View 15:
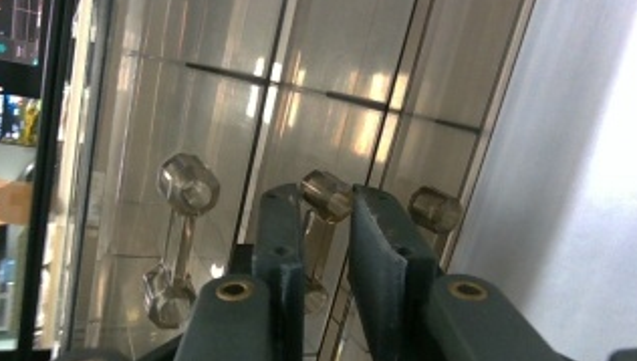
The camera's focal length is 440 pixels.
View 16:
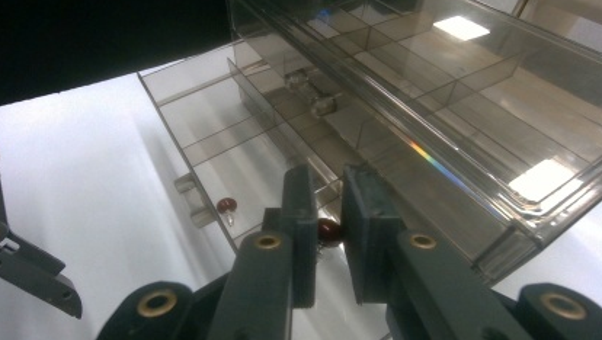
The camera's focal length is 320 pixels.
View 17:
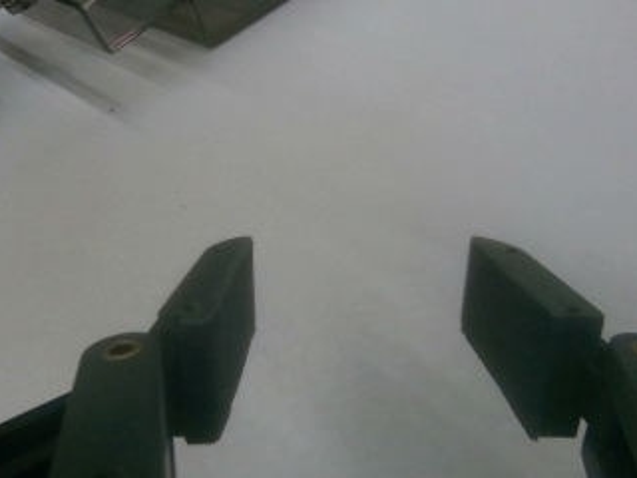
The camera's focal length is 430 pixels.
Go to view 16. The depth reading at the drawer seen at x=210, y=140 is 198 millimeters.
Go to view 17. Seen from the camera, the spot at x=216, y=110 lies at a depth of 267 millimeters.
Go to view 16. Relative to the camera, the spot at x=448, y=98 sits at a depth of 176 millimeters.
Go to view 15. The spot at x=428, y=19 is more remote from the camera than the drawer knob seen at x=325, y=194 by 21 millimeters.
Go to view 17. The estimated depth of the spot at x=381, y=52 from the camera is 283 millimeters.
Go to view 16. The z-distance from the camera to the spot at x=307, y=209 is 80 millimeters.
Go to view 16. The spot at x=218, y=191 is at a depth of 229 millimeters.
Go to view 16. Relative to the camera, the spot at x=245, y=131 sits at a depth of 211 millimeters.
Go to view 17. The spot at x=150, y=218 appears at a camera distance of 220 millimeters.
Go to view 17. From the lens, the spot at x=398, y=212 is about 201 millimeters away.
